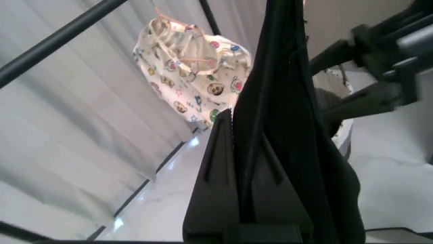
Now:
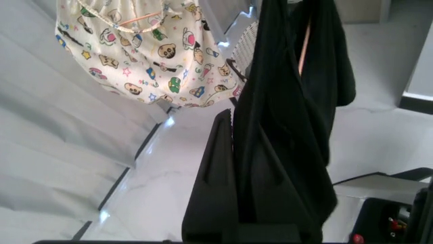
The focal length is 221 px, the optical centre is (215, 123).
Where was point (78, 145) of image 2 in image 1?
[109, 151]
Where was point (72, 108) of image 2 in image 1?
[111, 117]
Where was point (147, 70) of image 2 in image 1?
[196, 97]
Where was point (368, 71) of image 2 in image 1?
[397, 122]
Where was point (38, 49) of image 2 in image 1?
[95, 62]
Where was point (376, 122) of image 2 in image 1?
[403, 174]
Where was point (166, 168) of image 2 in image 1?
[185, 186]
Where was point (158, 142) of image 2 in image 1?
[180, 160]
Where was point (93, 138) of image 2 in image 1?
[122, 147]
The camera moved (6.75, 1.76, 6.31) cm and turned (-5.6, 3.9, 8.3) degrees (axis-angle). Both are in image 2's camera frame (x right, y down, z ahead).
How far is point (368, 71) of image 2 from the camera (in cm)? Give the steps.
Same point in image 1: (397, 122)
Lens distortion: small
With the camera's turn undone = (397, 122) rotated by (5.6, -3.9, -8.3) degrees = (371, 77)
Parallax in y = 77 - 71 = 6 px, too small to triangulate
Depth ≈ 116.4 cm
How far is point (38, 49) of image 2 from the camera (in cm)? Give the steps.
Same point in image 1: (95, 62)
Lens distortion: too large to triangulate
Depth ≈ 101.1 cm
